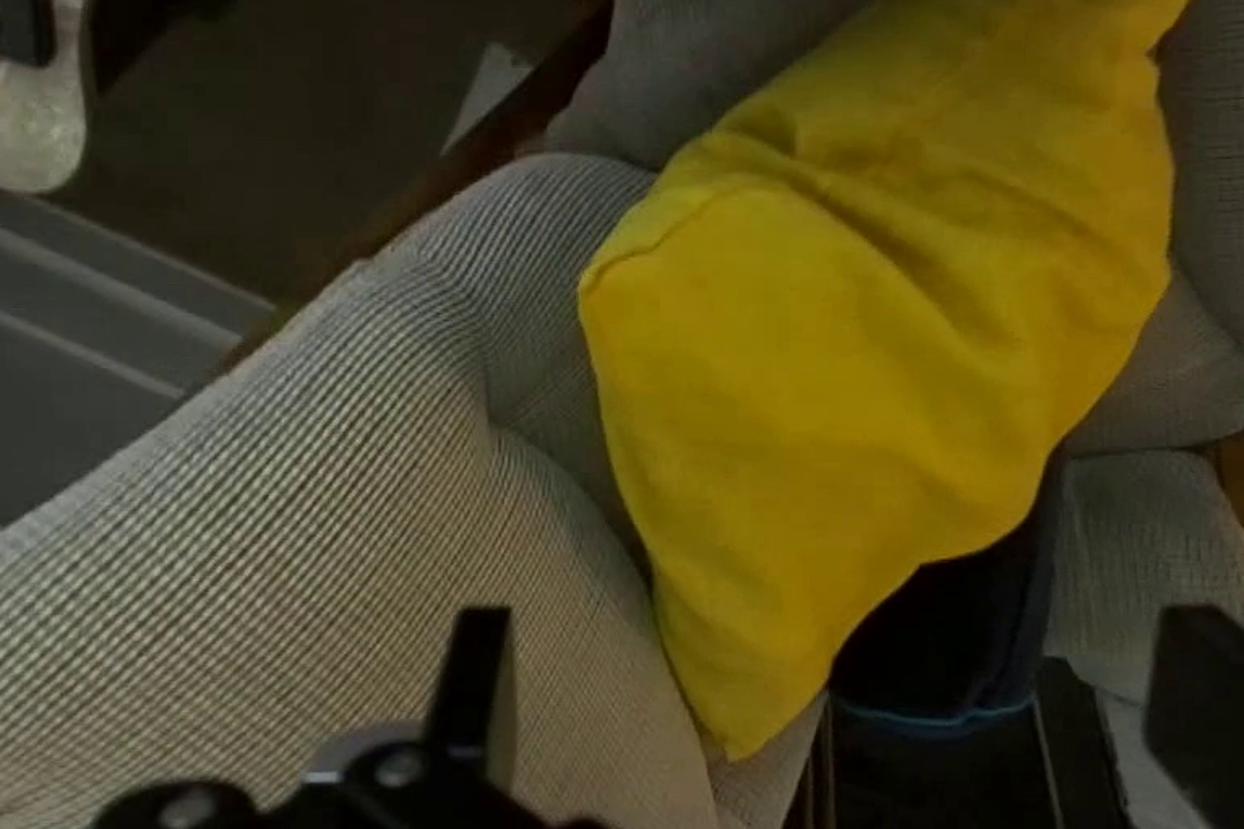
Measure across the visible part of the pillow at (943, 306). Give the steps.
True size: about 21.3 cm
Edge pixels: (758, 92), (1061, 441)
Size in pixels = sqrt((1061 - 758)^2 + (441 - 92)^2) = 462 px
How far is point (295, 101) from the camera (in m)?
1.203
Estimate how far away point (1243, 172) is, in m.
0.772
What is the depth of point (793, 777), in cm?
82.5
